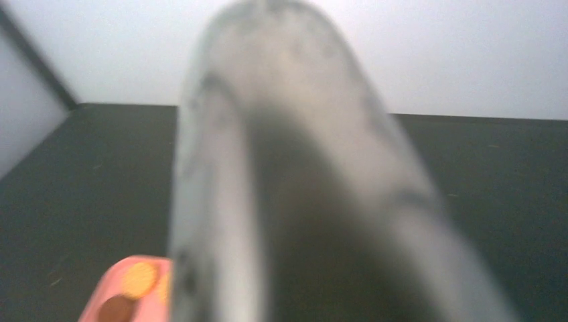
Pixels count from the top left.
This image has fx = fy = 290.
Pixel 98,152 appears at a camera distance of 0.595 m.
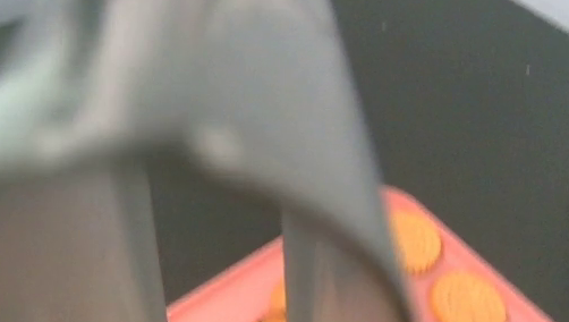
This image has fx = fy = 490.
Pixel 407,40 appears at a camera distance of 0.546 m.
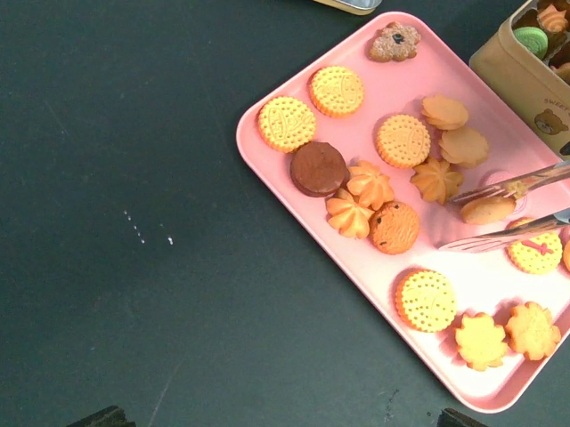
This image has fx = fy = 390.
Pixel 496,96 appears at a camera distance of 0.353 m.
